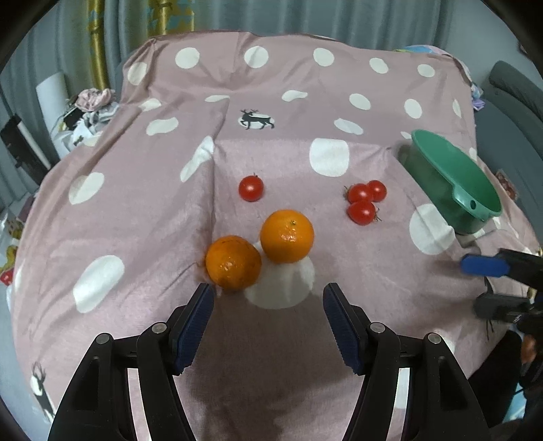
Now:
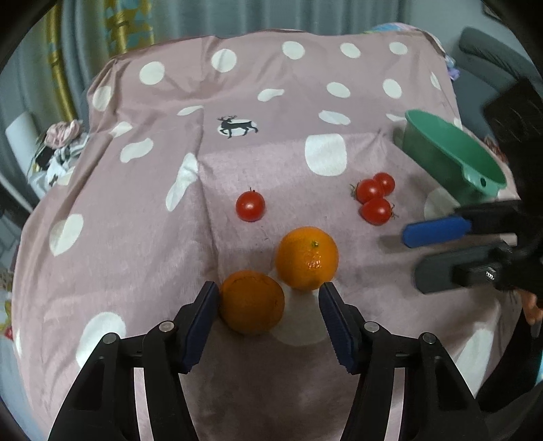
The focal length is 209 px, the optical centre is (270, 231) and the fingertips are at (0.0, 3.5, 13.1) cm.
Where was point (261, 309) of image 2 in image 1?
[240, 269]
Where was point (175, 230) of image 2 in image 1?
[184, 196]
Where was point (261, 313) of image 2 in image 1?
[239, 273]
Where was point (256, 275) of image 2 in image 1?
[241, 240]
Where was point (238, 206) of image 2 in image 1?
[240, 186]
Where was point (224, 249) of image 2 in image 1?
[221, 218]
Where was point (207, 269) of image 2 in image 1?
[203, 229]
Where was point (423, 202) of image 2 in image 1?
[410, 213]
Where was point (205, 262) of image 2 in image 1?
[202, 223]
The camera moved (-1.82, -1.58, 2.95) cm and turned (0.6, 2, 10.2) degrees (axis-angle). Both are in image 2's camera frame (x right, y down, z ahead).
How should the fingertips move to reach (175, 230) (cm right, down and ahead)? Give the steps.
Match in image 1: (184, 196)
Lens distortion: small
Corrected for the turn = (184, 196) rotated by (-0.6, -2, -10.2) degrees = (171, 214)
Parallax in y = 214 - 230 = -16 px
Pixels from centre = 214 - 231 = -17 px
Depth = (focal length × move down - pixels from centre × move ahead) / parallax = (209 × (-1.58) - (-17) × 2.95) / (-16) = (-330.22 - (-50.15)) / (-16) = -280.07 / (-16) = 17.5 cm
Right of the camera ≈ -8.5 cm
Down from the camera ≈ -0.1 cm
From the fingertips = (right, down, depth) - fingertips = (-8.5, -0.1, 17.5) - (0.0, 3.5, 13.1) = (-8.5, -3.6, 4.4) cm
If I closed now, would that point be between the fingertips? no
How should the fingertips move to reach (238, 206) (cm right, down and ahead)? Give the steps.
Match in image 1: (240, 186)
Lens distortion: small
Corrected for the turn = (240, 186) rotated by (-0.6, -2, -10.2) degrees = (225, 195)
Parallax in x = 225 - 238 = -13 px
Pixels from centre = 225 - 270 = -45 px
Depth = (focal length × move right - pixels from centre × move ahead) / parallax = (209 × (-1.82) - (-45) × 2.95) / (-13) = (-380.38 - (-132.75)) / (-13) = -247.63 / (-13) = 19.0 cm
Right of the camera = (x - centre x) × depth / focal length = (238 - 270) × 19.0 / 209 = -2.9 cm
Down from the camera = (y - centre y) × depth / focal length = (206 - 231) × 19.0 / 209 = -2.3 cm
From the fingertips = (right, down, depth) - fingertips = (-2.9, -2.3, 19.0) - (0.0, 3.5, 13.1) = (-2.9, -5.8, 5.9) cm
If I closed now, would that point be between the fingertips? no
